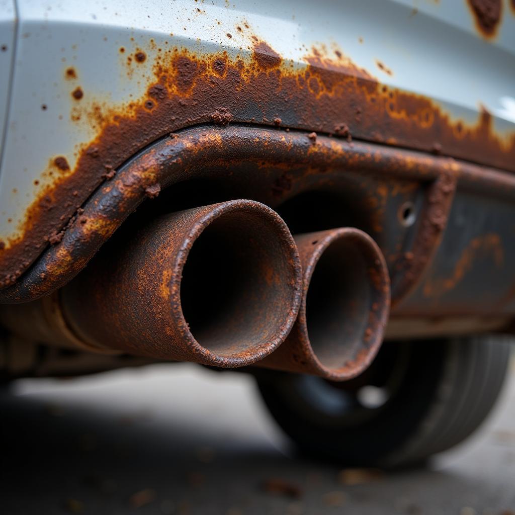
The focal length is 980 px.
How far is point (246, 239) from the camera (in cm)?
52.6
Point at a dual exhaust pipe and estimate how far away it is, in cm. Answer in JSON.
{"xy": [235, 293], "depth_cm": 54.8}
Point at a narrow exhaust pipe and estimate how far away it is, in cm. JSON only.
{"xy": [337, 307], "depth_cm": 58.3}
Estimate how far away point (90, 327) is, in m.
0.534
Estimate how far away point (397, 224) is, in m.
0.594
